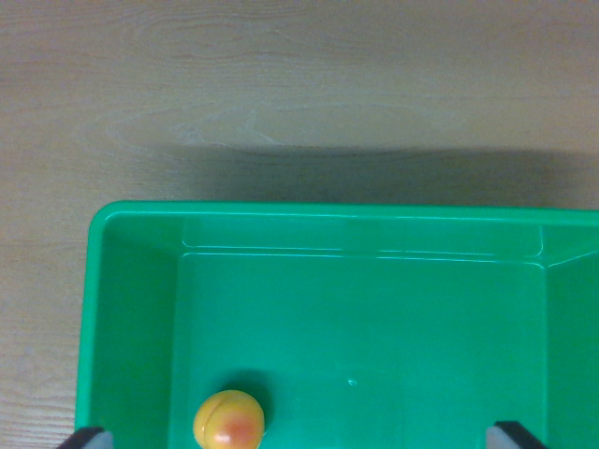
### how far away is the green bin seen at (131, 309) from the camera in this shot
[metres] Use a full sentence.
From the lens, the green bin seen at (131, 309) is about 0.476 meters away.

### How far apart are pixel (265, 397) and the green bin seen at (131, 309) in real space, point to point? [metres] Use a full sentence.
The vector from pixel (265, 397) to the green bin seen at (131, 309) has a length of 0.153 meters.

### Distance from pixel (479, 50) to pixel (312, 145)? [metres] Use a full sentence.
The direct distance between pixel (312, 145) and pixel (479, 50) works out to 0.183 meters.

